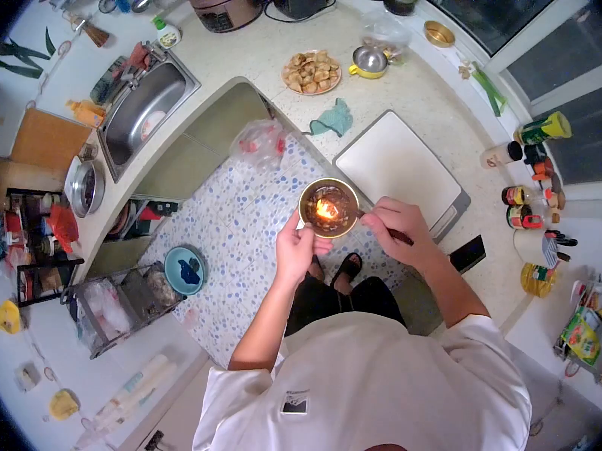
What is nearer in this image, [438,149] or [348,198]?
[348,198]

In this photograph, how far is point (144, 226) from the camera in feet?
4.60

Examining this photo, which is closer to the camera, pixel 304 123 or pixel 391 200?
pixel 391 200

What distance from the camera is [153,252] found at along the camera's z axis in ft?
5.10

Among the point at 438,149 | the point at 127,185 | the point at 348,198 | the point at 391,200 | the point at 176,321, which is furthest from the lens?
the point at 176,321

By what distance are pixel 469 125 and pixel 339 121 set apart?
19.15 inches

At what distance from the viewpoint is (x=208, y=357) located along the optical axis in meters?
1.47

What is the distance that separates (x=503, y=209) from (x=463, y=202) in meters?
0.22

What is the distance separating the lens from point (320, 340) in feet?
1.40

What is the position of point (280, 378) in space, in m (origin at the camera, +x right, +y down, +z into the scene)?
(-0.035, 0.244, 0.311)

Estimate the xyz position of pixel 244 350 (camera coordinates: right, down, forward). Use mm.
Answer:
(-108, 237, 386)

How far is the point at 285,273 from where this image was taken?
0.41 meters

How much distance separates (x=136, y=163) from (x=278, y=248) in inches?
29.46

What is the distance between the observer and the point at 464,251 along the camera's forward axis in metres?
0.68

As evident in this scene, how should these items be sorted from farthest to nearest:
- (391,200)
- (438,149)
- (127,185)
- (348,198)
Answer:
1. (127,185)
2. (438,149)
3. (348,198)
4. (391,200)

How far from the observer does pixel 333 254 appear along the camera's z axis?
4.829 ft

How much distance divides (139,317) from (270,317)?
51.47 inches

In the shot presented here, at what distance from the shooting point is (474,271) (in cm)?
67.5

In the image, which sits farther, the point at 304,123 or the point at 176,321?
the point at 176,321

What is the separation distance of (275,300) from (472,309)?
35.9 centimetres

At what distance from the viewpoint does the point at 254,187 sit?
1.49 m

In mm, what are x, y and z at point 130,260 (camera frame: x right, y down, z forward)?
(-1254, 264, 1356)

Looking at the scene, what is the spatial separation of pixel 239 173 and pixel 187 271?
784 mm
